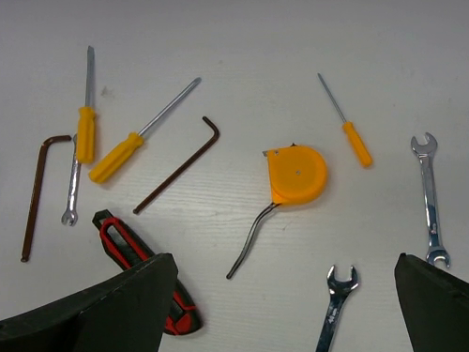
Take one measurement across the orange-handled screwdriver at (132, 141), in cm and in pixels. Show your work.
True span: about 15.8 cm
Edge pixels: (93, 180), (195, 79)
Span in the image = sqrt((195 - 93)^2 + (180 - 79)^2) = 144 px
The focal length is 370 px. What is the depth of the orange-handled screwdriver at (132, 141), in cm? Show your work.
Distance = focal length * true span / span in the image = 370 * 15.8 / 144 = 40.6 cm
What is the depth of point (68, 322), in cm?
8.0
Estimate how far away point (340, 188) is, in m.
0.363
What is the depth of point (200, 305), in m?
0.350
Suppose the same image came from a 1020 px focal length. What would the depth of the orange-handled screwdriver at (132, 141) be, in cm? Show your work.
Distance = focal length * true span / span in the image = 1020 * 15.8 / 144 = 111.9 cm
